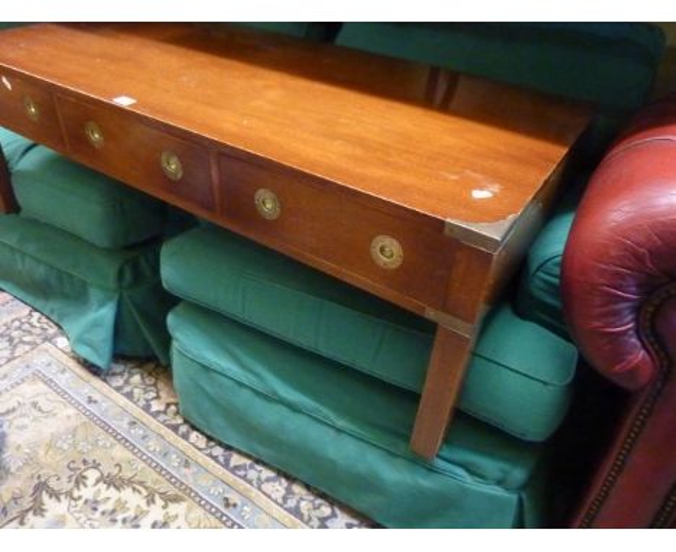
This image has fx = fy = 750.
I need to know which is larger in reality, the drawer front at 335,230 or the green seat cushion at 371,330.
The green seat cushion.
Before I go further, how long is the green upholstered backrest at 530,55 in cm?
59 centimeters.
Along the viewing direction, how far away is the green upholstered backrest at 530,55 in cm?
142 centimeters.
